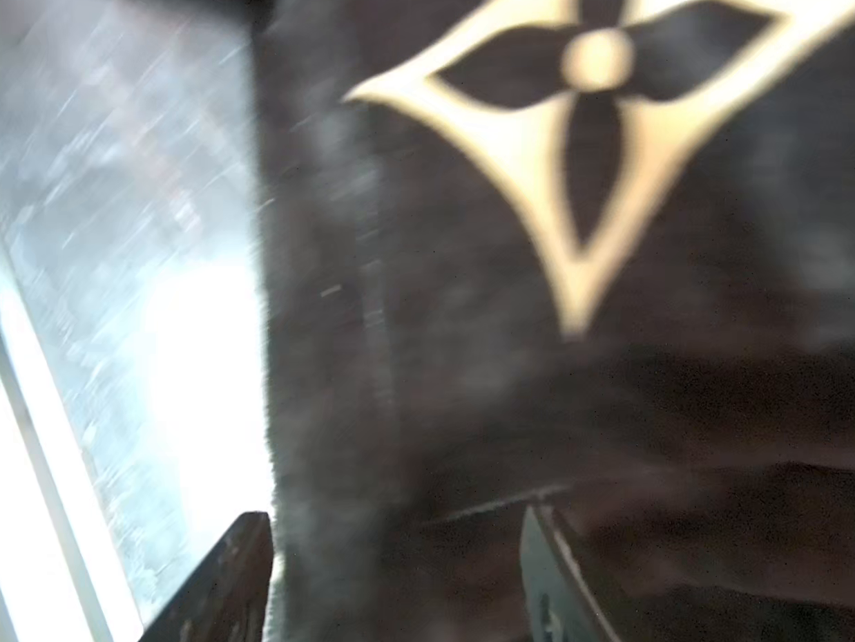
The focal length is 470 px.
the star motif at (512, 139) left-right relation to gripper	Right
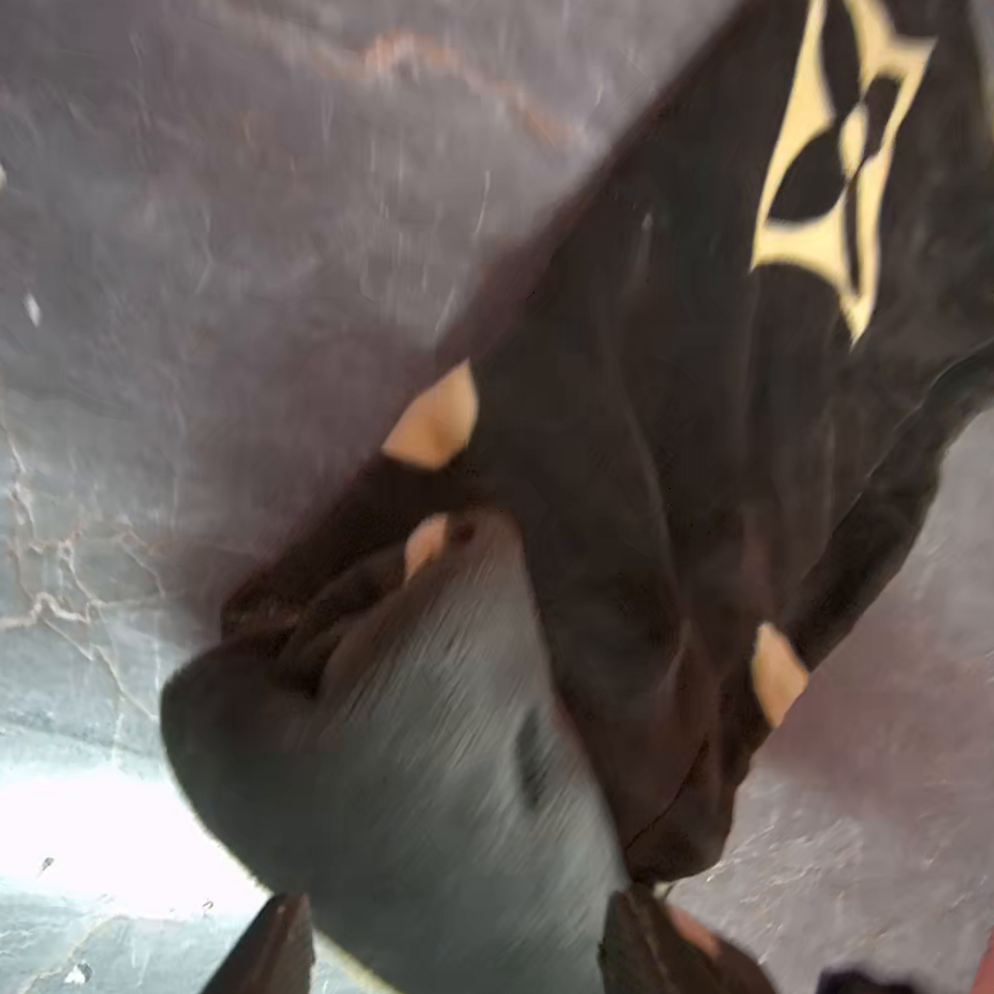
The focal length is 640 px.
the star motif at (831, 244) left-right relation to gripper	Right
